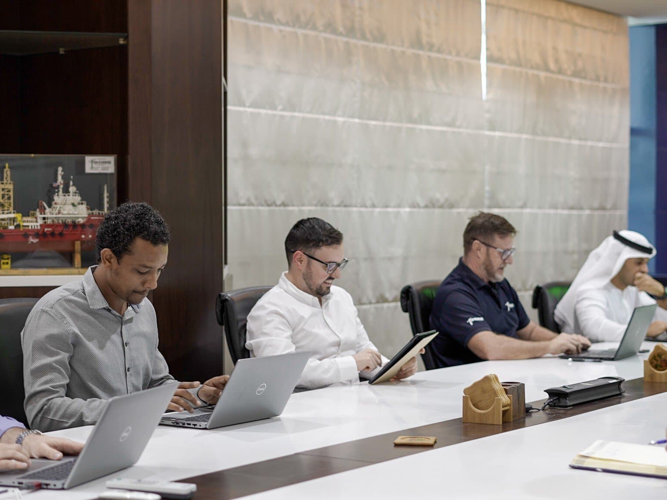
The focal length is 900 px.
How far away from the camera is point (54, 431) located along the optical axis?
2297 mm

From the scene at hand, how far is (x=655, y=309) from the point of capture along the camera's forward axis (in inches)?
155

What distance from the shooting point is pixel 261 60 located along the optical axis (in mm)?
5030

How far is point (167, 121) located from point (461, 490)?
2.31 meters

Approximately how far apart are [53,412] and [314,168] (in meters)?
3.18

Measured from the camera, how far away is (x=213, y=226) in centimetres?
381

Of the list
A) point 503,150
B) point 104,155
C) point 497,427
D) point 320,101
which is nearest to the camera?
point 497,427

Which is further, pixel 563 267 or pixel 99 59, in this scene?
pixel 563 267

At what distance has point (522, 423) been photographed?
2415 mm

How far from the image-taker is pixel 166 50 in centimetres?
361

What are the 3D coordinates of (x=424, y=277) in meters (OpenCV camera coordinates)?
(0.61, 0.19, 6.03)

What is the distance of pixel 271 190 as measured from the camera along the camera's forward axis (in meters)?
5.11

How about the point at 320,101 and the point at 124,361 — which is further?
the point at 320,101

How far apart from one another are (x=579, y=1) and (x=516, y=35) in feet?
2.29

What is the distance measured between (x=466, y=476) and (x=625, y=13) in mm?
6196

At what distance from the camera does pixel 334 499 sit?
1.68 metres

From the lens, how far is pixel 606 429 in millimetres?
2320

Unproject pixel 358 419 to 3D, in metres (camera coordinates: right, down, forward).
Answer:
(0.07, 0.47, 2.47)

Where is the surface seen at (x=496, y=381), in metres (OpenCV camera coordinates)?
(0.44, 0.35, 2.41)

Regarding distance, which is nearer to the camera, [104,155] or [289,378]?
[289,378]

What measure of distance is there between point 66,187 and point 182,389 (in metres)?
1.30

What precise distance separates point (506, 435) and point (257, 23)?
3.35 m

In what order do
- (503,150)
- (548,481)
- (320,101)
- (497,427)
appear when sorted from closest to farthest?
(548,481) → (497,427) → (320,101) → (503,150)
